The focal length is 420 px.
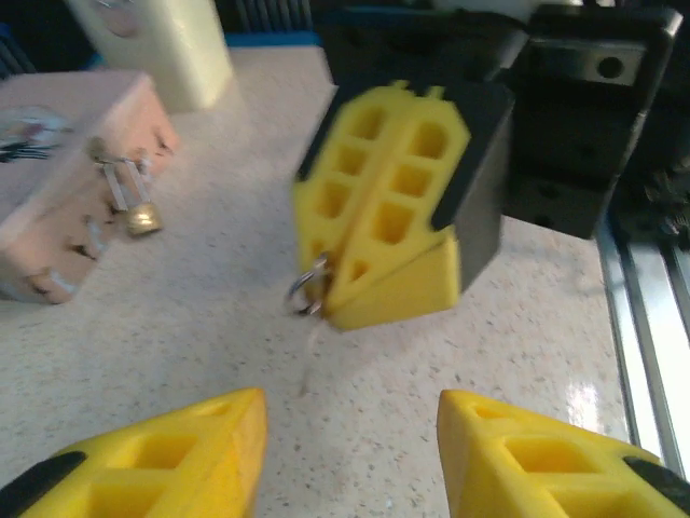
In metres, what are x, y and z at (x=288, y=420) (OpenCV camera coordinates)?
(-0.036, 0.104, 0.268)

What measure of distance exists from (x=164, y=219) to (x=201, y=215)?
1.49 inches

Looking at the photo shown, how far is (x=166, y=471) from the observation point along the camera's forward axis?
59 millimetres

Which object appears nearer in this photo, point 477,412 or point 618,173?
point 477,412

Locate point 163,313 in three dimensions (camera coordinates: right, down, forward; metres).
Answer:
(-0.146, 0.044, 0.336)

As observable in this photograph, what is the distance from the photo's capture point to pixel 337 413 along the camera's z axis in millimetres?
267

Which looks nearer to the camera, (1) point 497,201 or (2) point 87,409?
(1) point 497,201

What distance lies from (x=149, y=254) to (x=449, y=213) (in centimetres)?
34.9

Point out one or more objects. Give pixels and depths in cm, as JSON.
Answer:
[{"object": "padlock", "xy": [141, 218], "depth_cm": 38.7}, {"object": "pink tin", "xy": [65, 183], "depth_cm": 34.4}]

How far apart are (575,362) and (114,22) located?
548mm

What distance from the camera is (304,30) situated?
66.9 cm

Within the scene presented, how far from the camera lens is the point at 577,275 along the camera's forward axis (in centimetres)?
30.9

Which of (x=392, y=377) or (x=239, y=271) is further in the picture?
(x=239, y=271)

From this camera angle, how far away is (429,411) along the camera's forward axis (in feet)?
0.853

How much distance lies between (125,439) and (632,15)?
14.3cm

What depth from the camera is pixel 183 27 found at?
0.471 metres

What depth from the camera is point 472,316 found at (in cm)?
29.9

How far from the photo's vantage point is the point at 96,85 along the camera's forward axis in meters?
0.426
